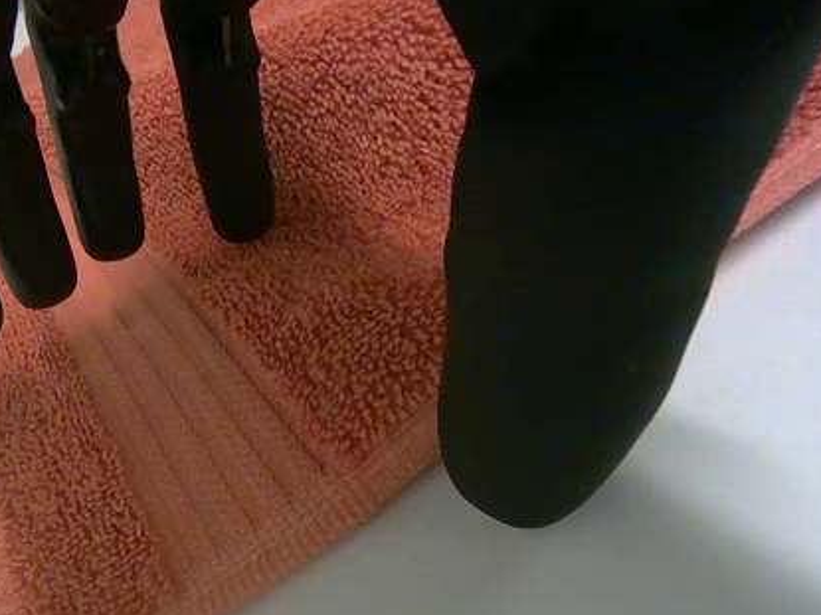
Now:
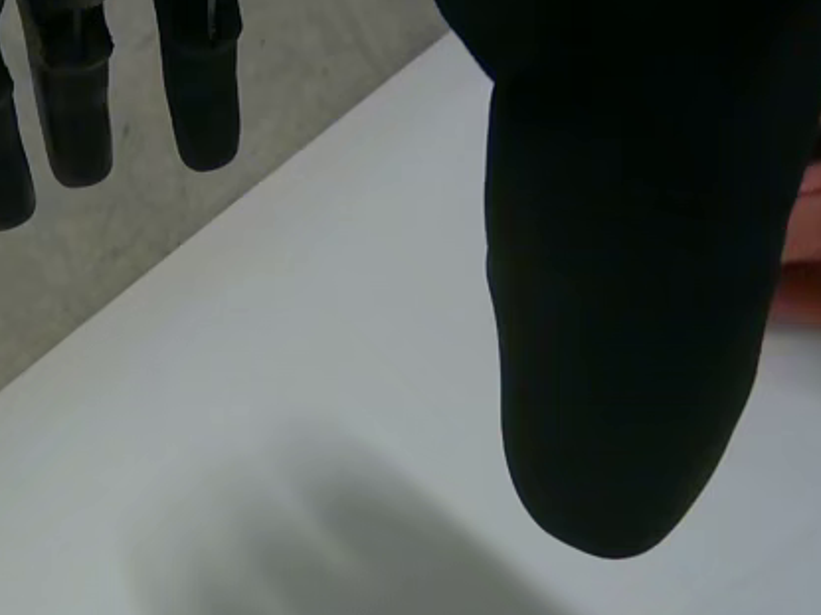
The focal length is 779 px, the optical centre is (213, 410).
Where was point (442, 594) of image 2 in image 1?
[198, 245]
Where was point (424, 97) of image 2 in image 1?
out of view
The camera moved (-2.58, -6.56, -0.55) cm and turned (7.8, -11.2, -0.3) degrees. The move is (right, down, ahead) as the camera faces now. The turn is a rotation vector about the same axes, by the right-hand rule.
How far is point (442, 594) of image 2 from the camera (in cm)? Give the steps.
Match in image 1: (198, 245)
Lens distortion: small
Corrected for the turn = (198, 245) rotated by (-7.8, 11.2, 0.3) degrees = (351, 352)
Shift in y = 352 - 594 = -242 px
Pixels from centre = 352 - 410 = -58 px
Depth = (focal length * move down - pixels from centre * move ahead) / shift = (779 * (-6.56) - (-58) * (-0.55)) / (-242) = (-5110.24 - 31.9) / (-242) = -5142.14 / (-242) = 21.2 cm
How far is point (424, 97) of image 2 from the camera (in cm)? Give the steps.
Match in image 1: out of view, so can't triangulate
Depth: about 55.6 cm
